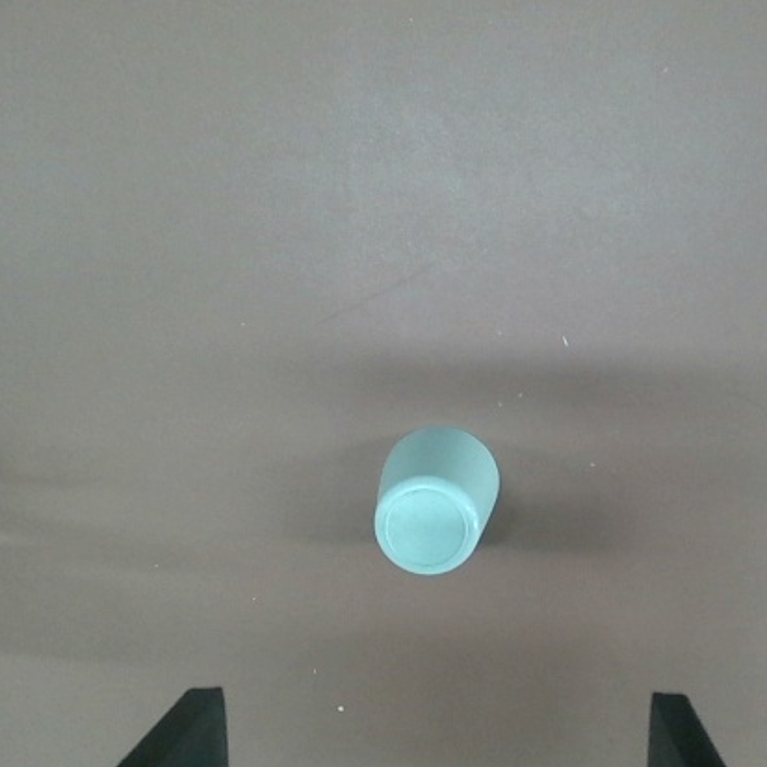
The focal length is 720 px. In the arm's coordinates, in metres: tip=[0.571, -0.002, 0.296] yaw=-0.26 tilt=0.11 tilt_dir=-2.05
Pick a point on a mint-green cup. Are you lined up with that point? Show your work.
Mint-green cup: at (441, 478)
Going straight down, the gripper lands at: (481, 441)
Gap right in the picture ≈ -0.021 m
Gap up in the picture ≈ -0.004 m
Picture right, in the arm's axes = (cos(yaw), sin(yaw)) = (cos(-0.26), sin(-0.26)) = (0.966, -0.257)
Picture up, in the arm's axes = (-sin(yaw), cos(yaw)) = (0.257, 0.966)
Move = gap right × picture right + gap up × picture up = -0.021 × (0.966, -0.257) + (-0.004) × (0.257, 0.966) = (-0.021, 0.002) m
Goal = tip + move = (0.571, -0.002) + (-0.021, 0.002) = (0.550, 0.000) m
Length of the move = √((-0.021)² + 0.002²) = 0.021 m
Lined up (within 0.02 m)? 0.021 ≥ 0.02, so no
